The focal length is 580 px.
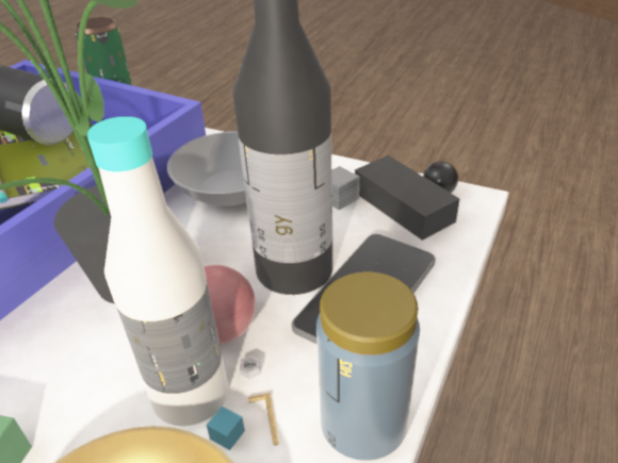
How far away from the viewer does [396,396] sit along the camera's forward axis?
1.177ft

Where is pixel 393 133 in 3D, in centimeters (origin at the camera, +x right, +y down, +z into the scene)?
(36.8, -42.4, 251.7)

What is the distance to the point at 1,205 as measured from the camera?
60.1 cm

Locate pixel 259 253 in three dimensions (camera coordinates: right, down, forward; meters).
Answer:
(-0.045, 0.020, 0.524)

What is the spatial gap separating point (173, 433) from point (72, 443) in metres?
0.100

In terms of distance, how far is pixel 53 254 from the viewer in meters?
0.559

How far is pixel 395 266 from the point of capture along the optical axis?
551 mm

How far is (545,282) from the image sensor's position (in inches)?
69.10

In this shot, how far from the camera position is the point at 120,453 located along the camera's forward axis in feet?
1.246

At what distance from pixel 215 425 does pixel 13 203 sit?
0.352 meters

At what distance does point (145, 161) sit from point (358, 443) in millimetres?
228

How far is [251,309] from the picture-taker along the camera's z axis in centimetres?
47.3

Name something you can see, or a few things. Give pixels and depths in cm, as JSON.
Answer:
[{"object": "nut", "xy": [247, 362], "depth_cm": 47.1}, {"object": "bowl", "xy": [210, 169], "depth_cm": 69.9}, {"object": "jar", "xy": [367, 363], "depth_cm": 33.3}]

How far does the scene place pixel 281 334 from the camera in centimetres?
49.9

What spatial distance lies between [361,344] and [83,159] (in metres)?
0.470
